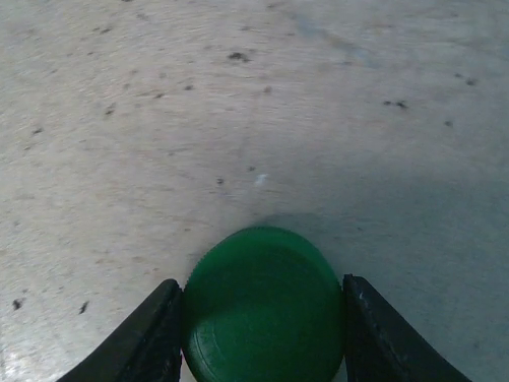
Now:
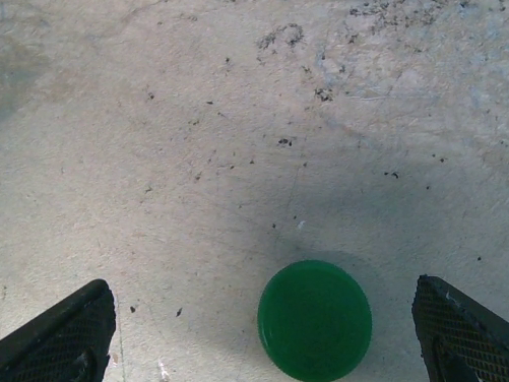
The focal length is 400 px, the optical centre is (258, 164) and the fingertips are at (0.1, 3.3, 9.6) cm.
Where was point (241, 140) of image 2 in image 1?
[173, 55]
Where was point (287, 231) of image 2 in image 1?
[239, 189]
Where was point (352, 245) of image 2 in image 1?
[334, 209]
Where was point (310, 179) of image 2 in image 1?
[274, 112]
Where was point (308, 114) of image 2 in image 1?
[273, 15]
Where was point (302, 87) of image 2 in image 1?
out of view
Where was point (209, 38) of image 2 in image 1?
out of view
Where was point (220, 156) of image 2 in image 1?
[143, 80]
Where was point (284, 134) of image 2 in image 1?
[237, 46]
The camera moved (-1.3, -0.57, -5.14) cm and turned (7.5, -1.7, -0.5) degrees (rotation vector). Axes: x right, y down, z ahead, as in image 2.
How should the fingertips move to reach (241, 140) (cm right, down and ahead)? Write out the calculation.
Match in image 1: (173, 55)
Lens distortion: small
Corrected for the turn = (173, 55) rotated by (-7.5, 1.7, 0.5) degrees = (188, 109)
Disparity in x = 188 - 241 = -53 px
Pixels from centre = 188 - 258 = -70 px
Depth = (focal length × move right - pixels from centre × move ahead) / disparity = (400 × (-1.3) - (-70) × (-5.14)) / (-53) = (-520 - 359.8) / (-53) = -879.8 / (-53) = 16.6 cm
Right of the camera = (x - centre x) × depth / focal length = (241 - 258) × 16.6 / 400 = -0.7 cm
Down from the camera = (y - centre y) × depth / focal length = (140 - 164) × 16.6 / 400 = -1.0 cm
From the fingertips = (right, down, depth) - fingertips = (-0.7, -1.0, 16.6) - (0.1, 3.3, 9.6) = (-0.8, -4.3, 7.0) cm
If I closed now, would that point be between the fingertips? no
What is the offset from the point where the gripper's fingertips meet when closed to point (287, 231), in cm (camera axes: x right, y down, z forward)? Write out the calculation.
Match in image 1: (239, 189)
Lens distortion: small
Corrected for the turn = (239, 189) rotated by (-7.5, 1.7, 0.5) degrees = (250, 242)
Disparity in x = 250 - 287 = -37 px
Pixels from centre = 250 - 258 = -8 px
Depth = (focal length × move right - pixels from centre × move ahead) / disparity = (400 × (-1.3) - (-8) × (-5.14)) / (-37) = (-520 - 41.12) / (-37) = -561.12 / (-37) = 15.2 cm
Right of the camera = (x - centre x) × depth / focal length = (287 - 258) × 15.2 / 400 = 1.1 cm
Down from the camera = (y - centre y) × depth / focal length = (231 - 164) × 15.2 / 400 = 2.5 cm
From the fingertips = (right, down, depth) - fingertips = (1.1, 2.5, 15.2) - (0.1, 3.3, 9.6) = (1.0, -0.8, 5.6) cm
If I closed now, would that point be between the fingertips? no
